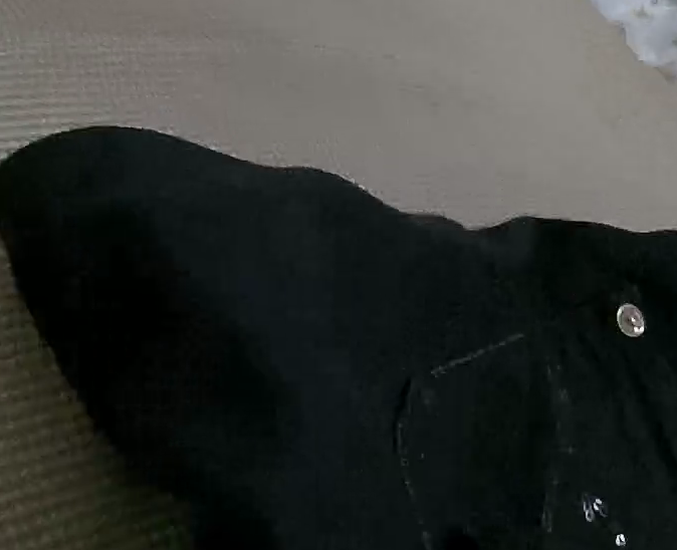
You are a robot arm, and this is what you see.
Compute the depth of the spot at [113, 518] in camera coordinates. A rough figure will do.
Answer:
11 cm
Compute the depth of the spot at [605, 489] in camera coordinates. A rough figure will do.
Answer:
14 cm
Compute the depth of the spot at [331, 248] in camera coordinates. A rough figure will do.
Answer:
13 cm
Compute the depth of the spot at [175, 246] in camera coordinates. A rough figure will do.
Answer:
11 cm
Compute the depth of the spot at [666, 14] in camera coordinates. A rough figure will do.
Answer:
85 cm
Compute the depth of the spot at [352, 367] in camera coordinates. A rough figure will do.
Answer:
12 cm
